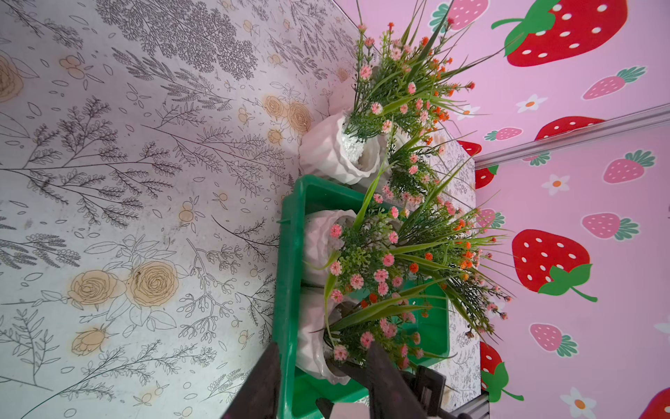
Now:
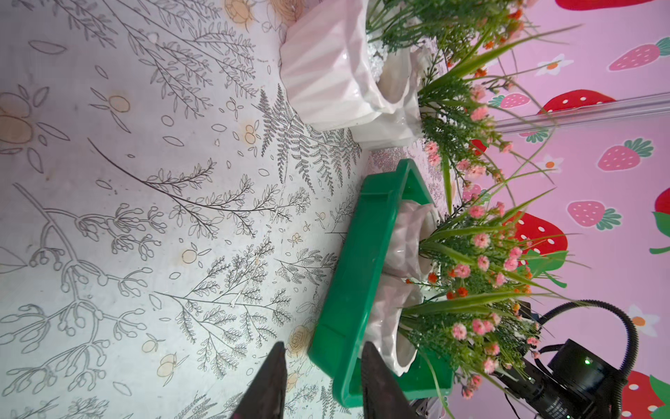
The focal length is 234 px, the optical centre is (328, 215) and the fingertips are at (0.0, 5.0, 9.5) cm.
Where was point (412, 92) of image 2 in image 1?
[382, 160]
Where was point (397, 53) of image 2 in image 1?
[369, 140]
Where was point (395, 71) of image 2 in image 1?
[370, 148]
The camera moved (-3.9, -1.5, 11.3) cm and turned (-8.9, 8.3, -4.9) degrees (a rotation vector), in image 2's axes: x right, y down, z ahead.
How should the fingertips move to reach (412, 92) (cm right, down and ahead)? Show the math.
In image 1: (382, 160)
Lens distortion: small
Without the rotation = (382, 160) rotated by (8.9, -8.3, 4.9) degrees = (355, 125)
Parallax in x = 355 - 412 = -57 px
Pixels from centre = 355 - 328 = 27 px
Depth = (focal length * move right - pixels from centre * move ahead) / parallax = (234 * (-3.9) - 27 * 11.3) / (-57) = (-912.6 - 305.1) / (-57) = -1217.7 / (-57) = 21.4 cm
Right of the camera ~ 7.7 cm
Down from the camera ~ -10.5 cm
From the fingertips = (right, down, depth) - fingertips = (7.7, -10.5, 21.4) - (0.0, 5.0, 9.5) = (7.7, -15.5, 11.9) cm
Between the fingers? no
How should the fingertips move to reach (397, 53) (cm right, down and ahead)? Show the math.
In image 1: (369, 140)
Lens distortion: small
Without the rotation = (369, 140) rotated by (8.9, -8.3, 4.9) degrees = (344, 102)
Parallax in x = 344 - 397 = -53 px
Pixels from centre = 344 - 328 = 16 px
Depth = (focal length * move right - pixels from centre * move ahead) / parallax = (234 * (-3.9) - 16 * 11.3) / (-53) = (-912.6 - 180.8) / (-53) = -1093.4 / (-53) = 20.6 cm
Right of the camera ~ 6.2 cm
Down from the camera ~ -13.3 cm
From the fingertips = (right, down, depth) - fingertips = (6.2, -13.3, 20.6) - (0.0, 5.0, 9.5) = (6.2, -18.3, 11.1) cm
Between the fingers? no
